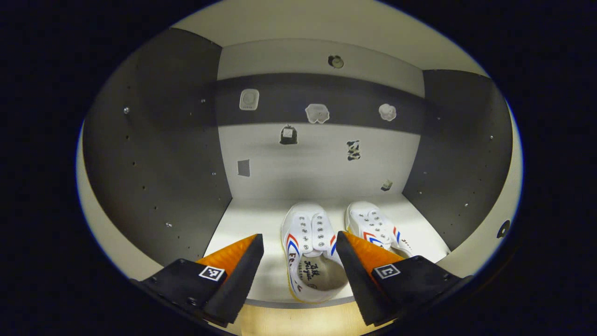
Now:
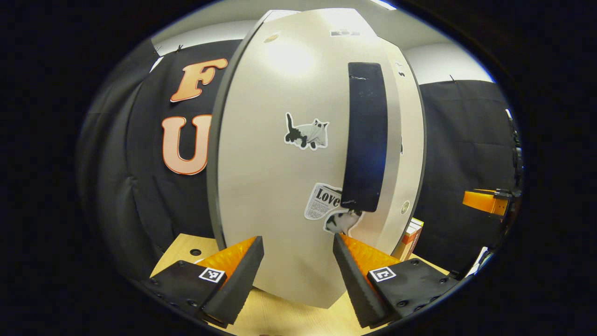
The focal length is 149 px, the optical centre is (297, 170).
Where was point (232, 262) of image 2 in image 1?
on the gripper
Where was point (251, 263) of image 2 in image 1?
on the gripper
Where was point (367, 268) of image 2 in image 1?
on the gripper
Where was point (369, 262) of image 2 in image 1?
on the gripper
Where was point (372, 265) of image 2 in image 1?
on the gripper
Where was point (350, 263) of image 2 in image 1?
on the gripper
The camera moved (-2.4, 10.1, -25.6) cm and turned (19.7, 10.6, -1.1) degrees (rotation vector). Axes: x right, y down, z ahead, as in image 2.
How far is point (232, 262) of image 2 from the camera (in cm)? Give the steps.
In image 1: it moves with the camera, so can't triangulate
Estimated depth ~ 8.3 cm
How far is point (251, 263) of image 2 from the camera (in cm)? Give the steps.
In image 1: it moves with the camera, so can't triangulate
Estimated depth ~ 9.6 cm
